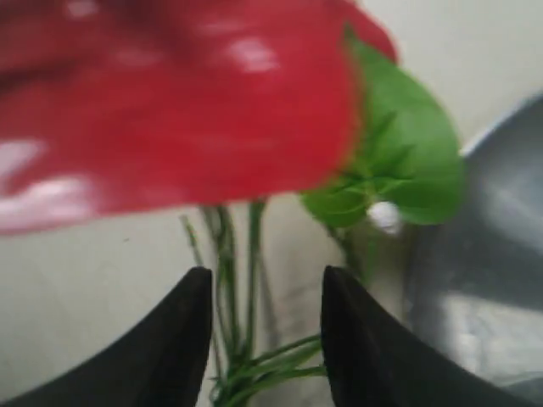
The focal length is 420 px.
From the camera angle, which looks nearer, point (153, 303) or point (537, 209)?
point (537, 209)

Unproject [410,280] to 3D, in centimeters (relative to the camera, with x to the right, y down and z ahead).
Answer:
(7.4, 5.0, 22.2)

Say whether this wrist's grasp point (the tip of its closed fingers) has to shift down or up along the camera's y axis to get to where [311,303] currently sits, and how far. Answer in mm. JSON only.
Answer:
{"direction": "down", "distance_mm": 34}

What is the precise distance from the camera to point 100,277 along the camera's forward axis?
26.7 cm

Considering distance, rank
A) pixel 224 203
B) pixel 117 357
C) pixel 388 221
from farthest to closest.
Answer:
1. pixel 224 203
2. pixel 388 221
3. pixel 117 357

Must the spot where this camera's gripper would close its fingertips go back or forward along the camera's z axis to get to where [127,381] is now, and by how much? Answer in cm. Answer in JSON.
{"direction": "back", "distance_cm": 5.6}

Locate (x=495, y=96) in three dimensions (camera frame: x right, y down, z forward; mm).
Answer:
(118, -47, 221)

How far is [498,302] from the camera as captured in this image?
0.212 m

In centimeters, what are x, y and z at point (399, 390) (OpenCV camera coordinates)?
(1.9, 3.0, 6.3)

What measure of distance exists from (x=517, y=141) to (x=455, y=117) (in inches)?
1.25

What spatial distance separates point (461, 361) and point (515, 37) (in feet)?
0.557

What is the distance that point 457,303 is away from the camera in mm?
215

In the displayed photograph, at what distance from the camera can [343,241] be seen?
232 millimetres

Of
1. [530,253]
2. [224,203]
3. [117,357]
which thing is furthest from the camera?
[224,203]

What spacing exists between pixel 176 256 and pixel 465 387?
21.2 cm

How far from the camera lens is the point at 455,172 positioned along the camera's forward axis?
7.33 inches

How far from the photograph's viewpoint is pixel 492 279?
213 millimetres

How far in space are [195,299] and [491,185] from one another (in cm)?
17.8

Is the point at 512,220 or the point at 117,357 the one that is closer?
the point at 117,357

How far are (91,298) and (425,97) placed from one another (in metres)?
0.228

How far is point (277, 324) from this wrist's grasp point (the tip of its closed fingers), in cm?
12.6

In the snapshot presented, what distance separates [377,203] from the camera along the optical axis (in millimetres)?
184

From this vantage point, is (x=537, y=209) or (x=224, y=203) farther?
(x=224, y=203)

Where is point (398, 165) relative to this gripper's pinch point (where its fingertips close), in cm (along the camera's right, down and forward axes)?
(5.7, -4.1, 6.5)

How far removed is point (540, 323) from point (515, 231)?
0.153 feet

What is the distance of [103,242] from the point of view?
269 millimetres

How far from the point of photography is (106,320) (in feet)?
0.865
